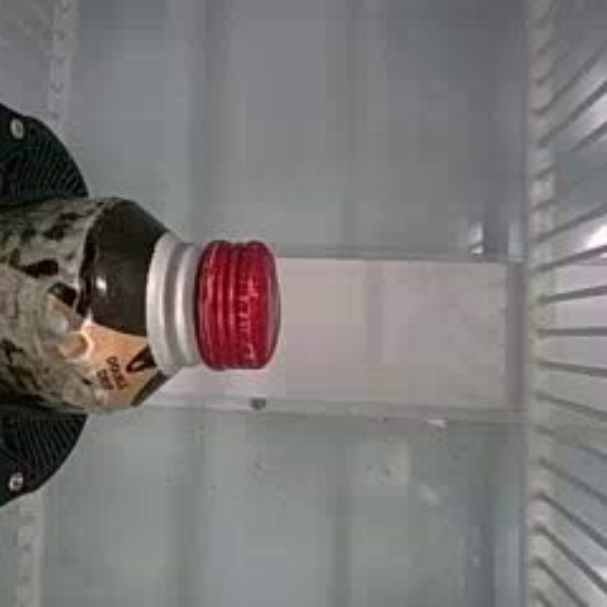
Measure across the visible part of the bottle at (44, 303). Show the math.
Real size ≈ 5.5 cm
Endpoints: (42, 203), (48, 405)
Apparent size = √((48 − 42)² + (405 − 203)²) = 202 px
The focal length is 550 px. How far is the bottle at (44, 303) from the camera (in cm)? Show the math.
Distance from the camera = focal length × real size / apparent size = 550 × 5.5 / 202 = 15.0 cm
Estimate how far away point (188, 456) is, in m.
0.326
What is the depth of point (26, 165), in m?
0.151
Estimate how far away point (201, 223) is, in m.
0.337
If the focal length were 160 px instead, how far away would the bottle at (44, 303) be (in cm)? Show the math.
Distance from the camera = focal length × real size / apparent size = 160 × 5.5 / 202 = 4.4 cm
